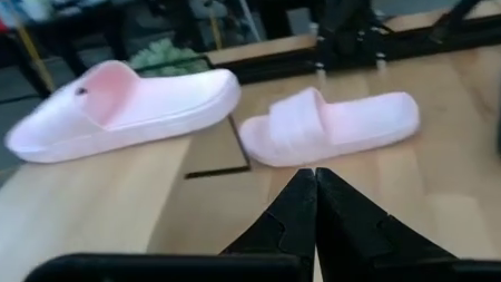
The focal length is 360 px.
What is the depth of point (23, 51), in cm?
219.7
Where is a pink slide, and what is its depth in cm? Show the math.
Pixel: (116, 110)
Edges: (13, 127), (235, 77)
Size in pixels = sqrt((235 - 13)^2 + (127 - 77)^2) = 228 px
Physical size: about 24.2 cm
Depth = focal length * physical size / size in pixels = 360 * 24.2 / 228 = 38.2 cm
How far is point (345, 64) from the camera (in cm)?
64.2
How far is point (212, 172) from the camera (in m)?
0.519
